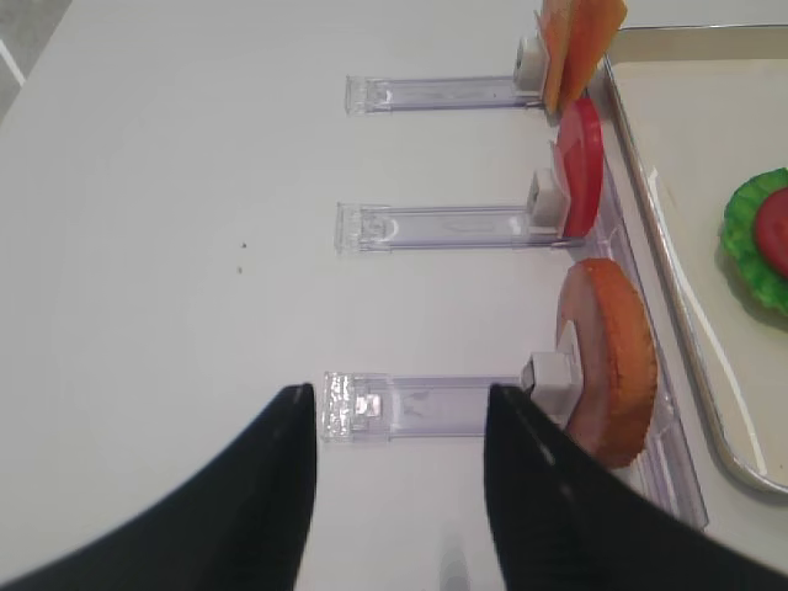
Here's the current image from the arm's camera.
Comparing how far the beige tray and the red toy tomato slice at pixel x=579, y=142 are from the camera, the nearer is the red toy tomato slice.
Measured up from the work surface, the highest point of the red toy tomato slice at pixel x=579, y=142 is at 0.082 m.
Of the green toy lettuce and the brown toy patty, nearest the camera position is the brown toy patty.
